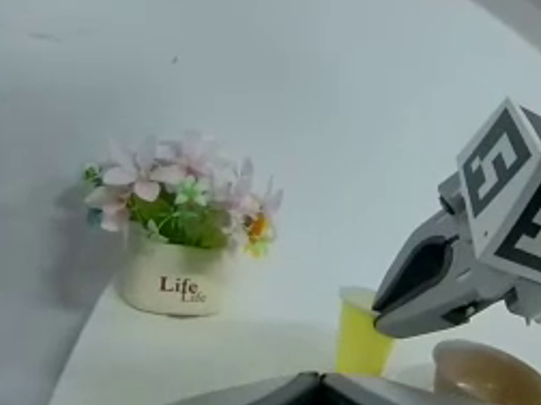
[INFO] true length of the little flower pot at pixel 181,281: 11.0 cm
[INFO] the cup at pixel 363,350 depth: 27.9 cm
[INFO] farther from camera (the brown bowl vs the little flower pot at pixel 181,281): The little flower pot
